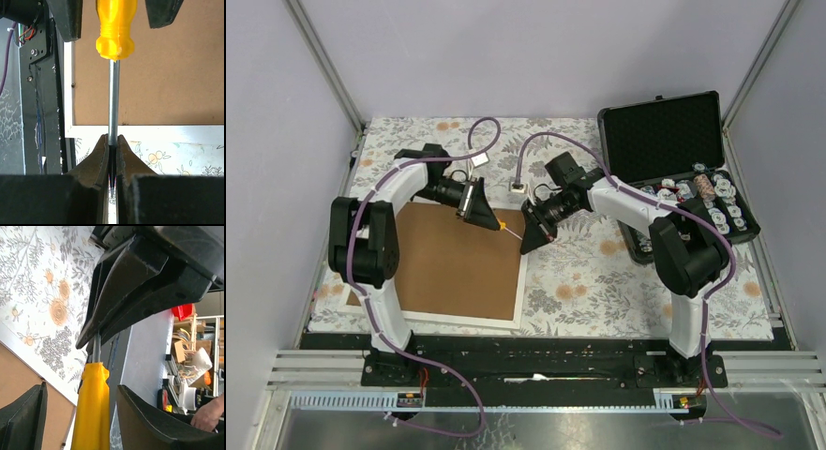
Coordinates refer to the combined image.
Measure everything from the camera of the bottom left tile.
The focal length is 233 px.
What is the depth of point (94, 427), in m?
0.116
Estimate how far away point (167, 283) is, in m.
0.134
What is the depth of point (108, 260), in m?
0.178
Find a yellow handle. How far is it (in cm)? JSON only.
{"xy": [91, 415], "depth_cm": 12.0}
